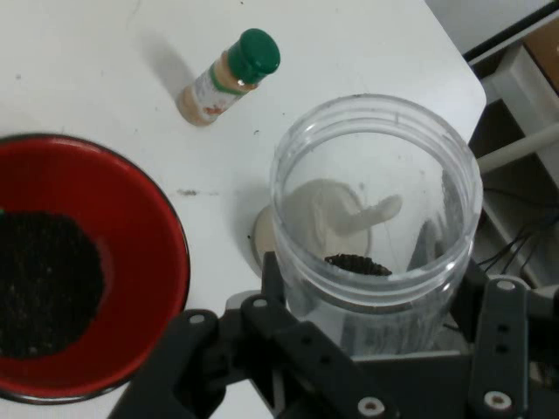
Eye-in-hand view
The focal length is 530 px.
<question>Can you estimate how far the spot at (191, 182) is from the spot at (60, 114) in inches?</question>
<answer>around 4.3 inches</answer>
<question>Point to the red bowl. Don't guess: give "n/a" if it isn't shown.</question>
<answer>(130, 262)</answer>
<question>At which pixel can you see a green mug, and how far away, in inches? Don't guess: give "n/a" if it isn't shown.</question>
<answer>n/a</answer>
<question>I'd like the distance from the camera to the spot at (198, 86). Use inches.</question>
<answer>around 16.9 inches</answer>
